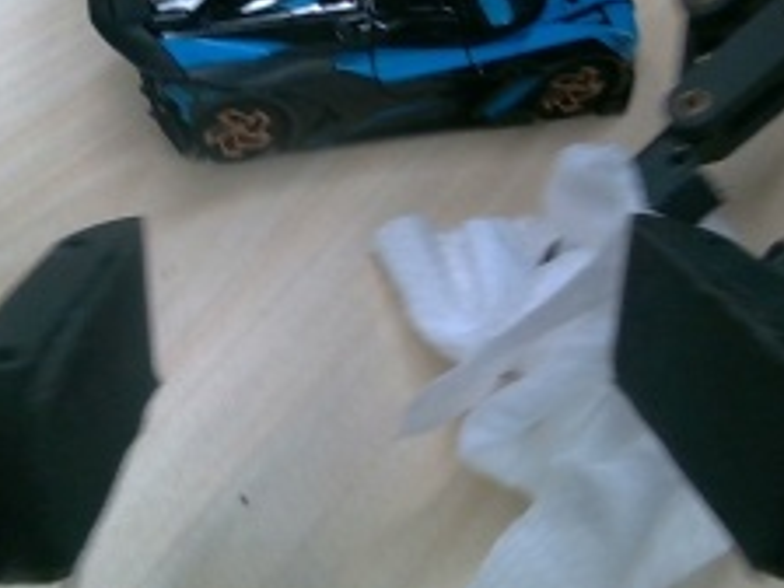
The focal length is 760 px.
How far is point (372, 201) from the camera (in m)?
0.190
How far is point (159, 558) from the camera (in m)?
0.140
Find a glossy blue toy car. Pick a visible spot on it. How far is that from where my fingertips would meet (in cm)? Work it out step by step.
Where the fingertips would meet: at (376, 271), depth ~ 11.4 cm
Glossy blue toy car: at (309, 36), depth ~ 18.3 cm
Ahead = object depth - fingertip depth = 18.3 - 11.4 = 6.9 cm
Right of the fingertips ~ -1.0 cm
Down from the fingertips ~ -5.2 cm
Total distance = sqrt(ahead**2 + right**2 + down**2) = sqrt(6.9**2 + (-1.0)**2 + (-5.2)**2) = 8.7 cm
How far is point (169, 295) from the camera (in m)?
0.171
